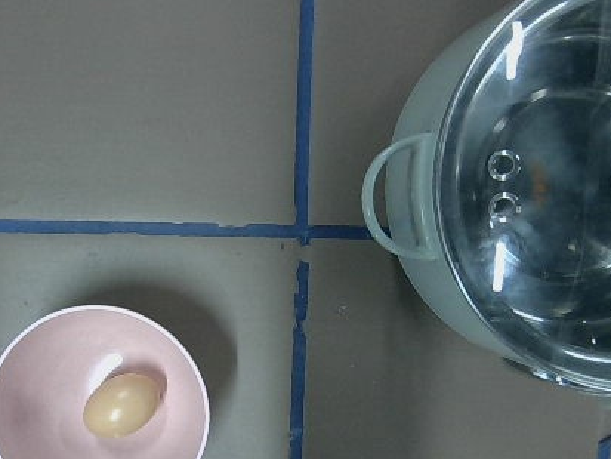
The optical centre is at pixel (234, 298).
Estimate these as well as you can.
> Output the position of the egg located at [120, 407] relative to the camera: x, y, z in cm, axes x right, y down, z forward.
(-8.1, 7.7, 48.7)
